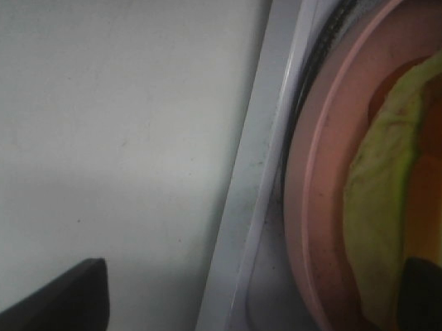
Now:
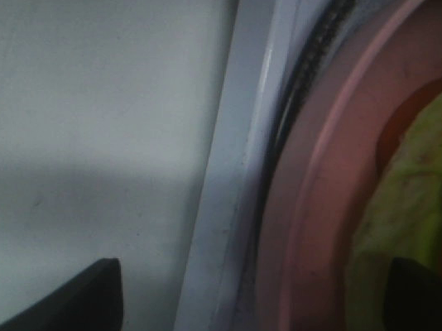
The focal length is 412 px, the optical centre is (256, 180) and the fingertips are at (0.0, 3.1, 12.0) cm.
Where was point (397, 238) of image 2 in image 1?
[381, 167]
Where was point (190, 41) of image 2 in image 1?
[233, 31]
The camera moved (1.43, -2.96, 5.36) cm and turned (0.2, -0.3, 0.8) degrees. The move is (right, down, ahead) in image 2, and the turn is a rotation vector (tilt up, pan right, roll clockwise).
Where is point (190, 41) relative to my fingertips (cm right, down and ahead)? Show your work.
Same point in image 1: (233, 31)
Lens distortion: small
With the camera's turn undone = (233, 31) rotated by (-0.2, 0.3, -0.8) degrees = (233, 33)
Shift in x = 233 - 190 = 43 px
Pixels from centre = 233 - 256 = -23 px
Depth = (focal length * move right - pixels from centre * move ahead) / shift = (412 * 1.43 - (-23) * 5.36) / 43 = (589.16 - (-123.28)) / 43 = 712.44 / 43 = 16.6 cm
Right of the camera = (x - centre x) * depth / focal length = (190 - 256) * 16.6 / 412 = -2.7 cm
Down from the camera = (y - centre y) * depth / focal length = (41 - 180) * 16.6 / 412 = -5.6 cm
From the fingertips = (right, down, depth) - fingertips = (-2.7, -5.6, 16.6) - (0.0, 3.1, 12.0) = (-2.7, -8.7, 4.6) cm
Between the fingers? no
